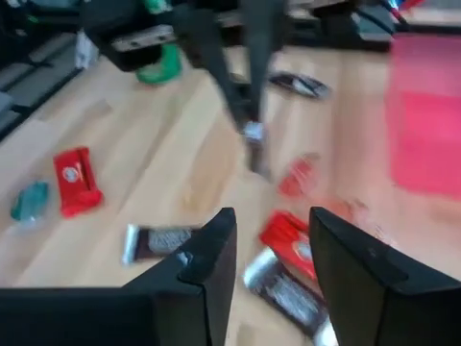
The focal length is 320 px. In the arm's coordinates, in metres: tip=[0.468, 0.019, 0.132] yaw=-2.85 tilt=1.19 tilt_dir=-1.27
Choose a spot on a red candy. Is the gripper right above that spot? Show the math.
Red candy: at (287, 235)
Going straight down, the gripper lands: below the picture
Offset right in the picture ≈ 0.014 m
Offset up in the picture ≈ 0.080 m
Picture right, in the arm's axes = (cos(yaw), sin(yaw)) = (cos(-2.85), sin(-2.85)) = (-0.958, -0.287)
Picture up, in the arm's axes = (-sin(yaw), cos(yaw)) = (0.287, -0.958)
Move = offset right × picture right + offset up × picture up = 0.014 × (-0.958, -0.287) + 0.080 × (0.287, -0.958) = (0.010, -0.081) m
New position = tip + move = (0.468, 0.019) + (0.010, -0.081) = (0.478, -0.062) m
Length of the move = √(0.010² + (-0.081)²) = 0.082 m
Lined up (within 0.02 m)? 0.082 ≥ 0.02, so no
